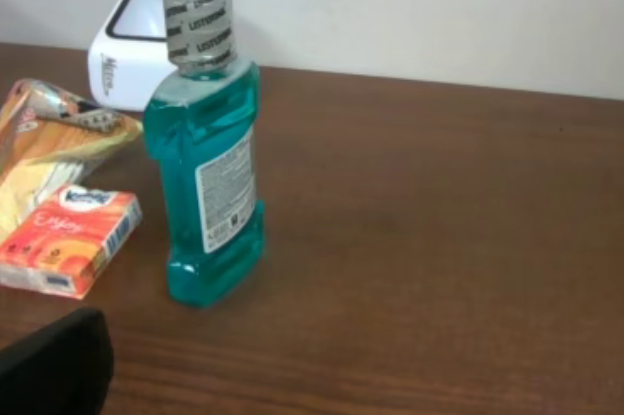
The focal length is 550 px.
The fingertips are 0.171 metres off the table.
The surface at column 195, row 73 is 0.139 metres above the table.
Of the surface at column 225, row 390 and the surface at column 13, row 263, the surface at column 225, row 390 is lower.
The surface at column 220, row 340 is 0.000 metres above the table.
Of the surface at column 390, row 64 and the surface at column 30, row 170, the surface at column 30, row 170 is higher.
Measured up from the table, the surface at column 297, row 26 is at 0.050 metres.
